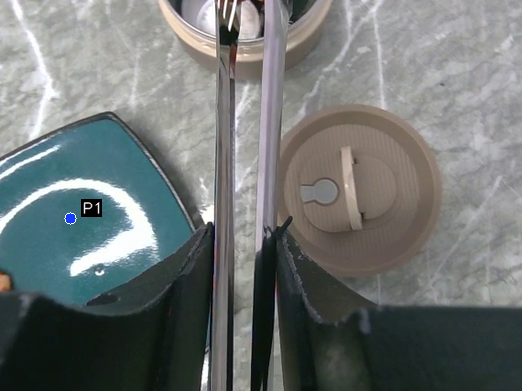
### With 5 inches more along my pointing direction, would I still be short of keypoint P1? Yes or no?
no

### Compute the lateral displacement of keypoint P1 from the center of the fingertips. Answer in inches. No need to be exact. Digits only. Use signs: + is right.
-5

